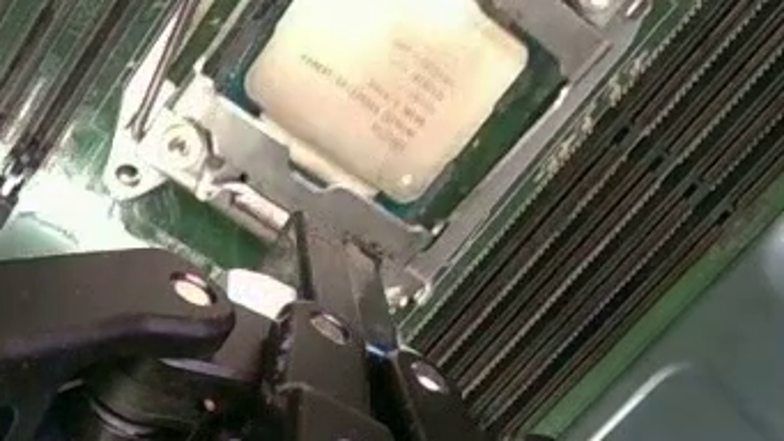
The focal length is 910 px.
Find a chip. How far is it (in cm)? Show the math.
Position in the image: (385, 67)
Edge pixels: (294, 1), (470, 137)
Size in pixels = √((470 − 294)² + (137 − 1)²) = 222 px
Real size ≈ 4.4 cm
Distance from the camera = focal length × real size / size in pixels = 910 × 4.4 / 222 = 18.0 cm
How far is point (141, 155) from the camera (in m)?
0.18
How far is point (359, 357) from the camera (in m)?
0.13
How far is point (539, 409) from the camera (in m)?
0.21
